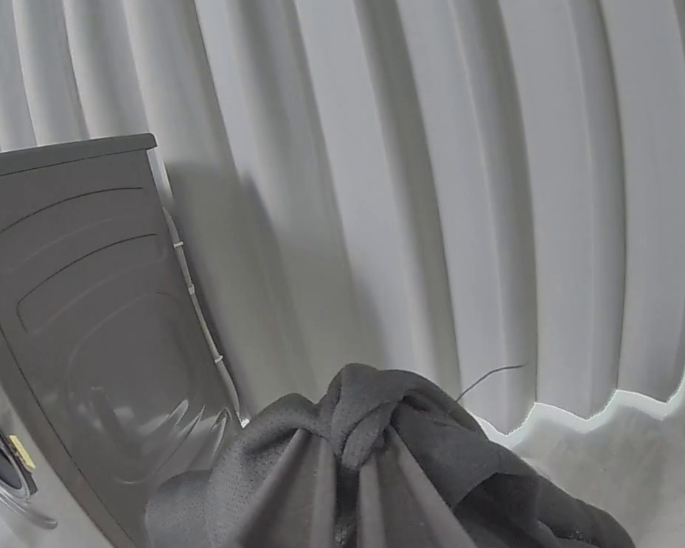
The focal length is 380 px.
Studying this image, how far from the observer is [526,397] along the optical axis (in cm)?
84.8

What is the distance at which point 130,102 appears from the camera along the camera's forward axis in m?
0.782

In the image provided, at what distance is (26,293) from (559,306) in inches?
36.33

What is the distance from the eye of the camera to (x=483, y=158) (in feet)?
2.113

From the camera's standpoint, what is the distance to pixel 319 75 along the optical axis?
2.302 feet

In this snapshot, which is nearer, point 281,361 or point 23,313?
point 23,313

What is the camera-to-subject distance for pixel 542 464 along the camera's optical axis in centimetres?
76.5

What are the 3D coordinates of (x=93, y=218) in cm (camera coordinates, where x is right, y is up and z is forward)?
(-36.8, 7.2, 50.0)

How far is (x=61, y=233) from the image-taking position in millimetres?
444

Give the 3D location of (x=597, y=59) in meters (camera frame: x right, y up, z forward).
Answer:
(0.477, 0.379, 0.554)

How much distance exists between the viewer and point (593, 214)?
25.42 inches

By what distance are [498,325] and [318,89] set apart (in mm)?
613

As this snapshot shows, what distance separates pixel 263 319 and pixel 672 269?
3.027ft

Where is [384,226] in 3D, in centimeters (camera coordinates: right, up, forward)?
(8.3, 9.4, 75.2)

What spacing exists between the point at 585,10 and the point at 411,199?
1.609 ft

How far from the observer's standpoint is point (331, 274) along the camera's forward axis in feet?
2.779

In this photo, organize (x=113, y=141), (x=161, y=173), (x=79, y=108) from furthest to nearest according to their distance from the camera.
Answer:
(x=79, y=108) > (x=161, y=173) > (x=113, y=141)

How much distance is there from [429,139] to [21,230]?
2.257ft

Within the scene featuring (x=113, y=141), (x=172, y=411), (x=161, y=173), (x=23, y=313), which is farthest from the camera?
(x=161, y=173)

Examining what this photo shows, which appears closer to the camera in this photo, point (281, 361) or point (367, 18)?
point (367, 18)

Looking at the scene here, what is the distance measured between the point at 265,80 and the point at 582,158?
2.057 ft

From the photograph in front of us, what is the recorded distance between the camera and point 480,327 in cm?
80.1

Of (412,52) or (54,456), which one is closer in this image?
(54,456)
